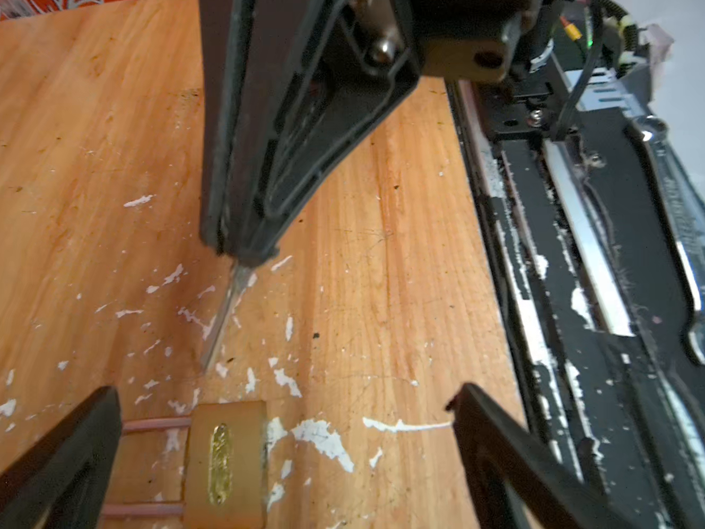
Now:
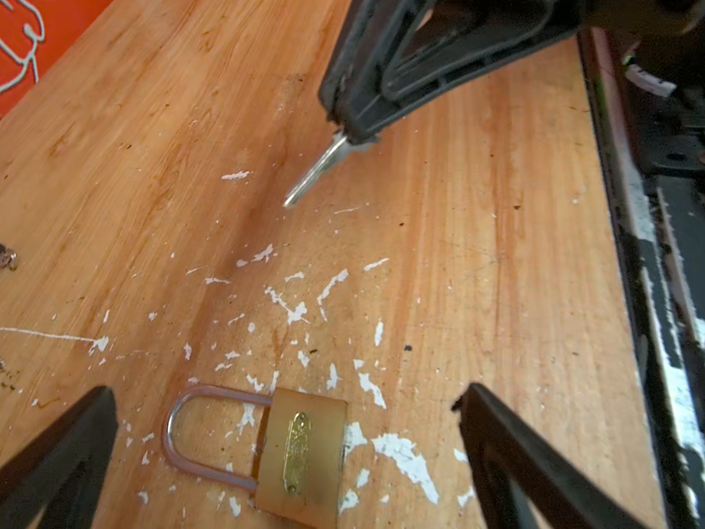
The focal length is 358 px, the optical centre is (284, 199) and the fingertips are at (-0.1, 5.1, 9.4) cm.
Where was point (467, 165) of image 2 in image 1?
[352, 156]
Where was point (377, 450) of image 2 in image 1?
[297, 438]
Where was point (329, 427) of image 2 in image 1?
[249, 429]
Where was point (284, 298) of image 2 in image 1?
[197, 315]
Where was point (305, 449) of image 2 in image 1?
[227, 458]
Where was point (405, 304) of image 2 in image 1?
[310, 295]
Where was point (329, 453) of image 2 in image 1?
[250, 454]
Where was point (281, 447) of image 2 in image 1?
[204, 462]
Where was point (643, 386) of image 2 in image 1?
[504, 321]
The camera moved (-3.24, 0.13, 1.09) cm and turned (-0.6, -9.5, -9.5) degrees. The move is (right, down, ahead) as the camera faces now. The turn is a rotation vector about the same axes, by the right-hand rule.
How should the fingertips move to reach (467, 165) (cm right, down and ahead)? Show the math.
Same point in image 1: (352, 156)
Lens distortion: small
Without the rotation = (352, 156) rotated by (0.6, 9.5, 9.5) degrees = (423, 168)
Parallax in x = 423 − 467 = -44 px
Pixels from centre = 423 − 284 = 139 px
Depth = (focal length × move right − pixels from centre × move ahead) / parallax = (358 × (-3.24) − 139 × 1.09) / (-44) = (-1159.92 − 151.51) / (-44) = -1311.43 / (-44) = 29.8 cm
Right of the camera ≈ 15.3 cm
Down from the camera ≈ -2.6 cm
From the fingertips = (right, down, depth) − fingertips = (15.3, -2.6, 29.8) − (-0.1, 5.1, 9.4) = (15.4, -7.7, 20.4) cm
If I closed now, would that point be between the fingertips? no
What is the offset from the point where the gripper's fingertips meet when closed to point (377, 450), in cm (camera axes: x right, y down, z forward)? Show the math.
Same point in image 1: (297, 438)
Lens distortion: small
Without the rotation = (297, 438) rotated by (0.6, 9.5, 9.5) degrees = (317, 439)
Parallax in x = 317 − 377 = -60 px
Pixels from centre = 317 − 284 = 33 px
Depth = (focal length × move right − pixels from centre × move ahead) / parallax = (358 × (-3.24) − 33 × 1.09) / (-60) = (-1159.92 − 35.97) / (-60) = -1195.89 / (-60) = 19.9 cm
Right of the camera ≈ 5.2 cm
Down from the camera ≈ 13.1 cm
From the fingertips = (right, down, depth) − fingertips = (5.2, 13.1, 19.9) − (-0.1, 5.1, 9.4) = (5.3, 8.0, 10.5) cm
If I closed now, would that point be between the fingertips? no
